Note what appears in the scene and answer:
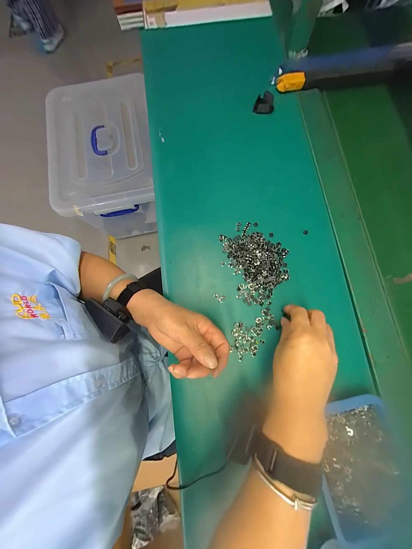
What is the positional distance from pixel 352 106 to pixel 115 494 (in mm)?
764

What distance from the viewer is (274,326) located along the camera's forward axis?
0.296 meters

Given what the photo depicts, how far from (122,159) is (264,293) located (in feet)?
2.705

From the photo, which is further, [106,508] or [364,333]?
[364,333]

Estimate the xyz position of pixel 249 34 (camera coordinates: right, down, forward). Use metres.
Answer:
(0.102, -0.563, 0.440)

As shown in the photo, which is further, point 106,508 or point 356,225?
point 356,225

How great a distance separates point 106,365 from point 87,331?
0.049 m

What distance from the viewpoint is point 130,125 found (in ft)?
3.122

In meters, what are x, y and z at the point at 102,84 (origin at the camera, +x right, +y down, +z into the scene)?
(-0.438, -0.801, 0.792)

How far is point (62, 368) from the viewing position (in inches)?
7.40

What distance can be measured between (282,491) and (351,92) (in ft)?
2.203

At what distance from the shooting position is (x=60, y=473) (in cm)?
16.0

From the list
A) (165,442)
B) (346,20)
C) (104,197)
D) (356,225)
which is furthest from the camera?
(104,197)

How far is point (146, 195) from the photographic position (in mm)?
741

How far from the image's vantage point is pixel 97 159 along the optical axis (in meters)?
0.796

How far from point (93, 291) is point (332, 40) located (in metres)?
0.843

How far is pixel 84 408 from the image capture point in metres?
0.198

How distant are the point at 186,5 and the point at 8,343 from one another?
74.1cm

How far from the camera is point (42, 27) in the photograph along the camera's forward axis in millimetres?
1340

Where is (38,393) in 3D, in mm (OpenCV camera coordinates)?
(-147, 105, 165)

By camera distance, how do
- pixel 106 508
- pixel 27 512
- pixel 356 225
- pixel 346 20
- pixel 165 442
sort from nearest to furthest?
1. pixel 27 512
2. pixel 106 508
3. pixel 356 225
4. pixel 165 442
5. pixel 346 20

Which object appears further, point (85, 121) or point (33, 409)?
point (85, 121)

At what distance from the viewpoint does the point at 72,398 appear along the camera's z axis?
186 mm
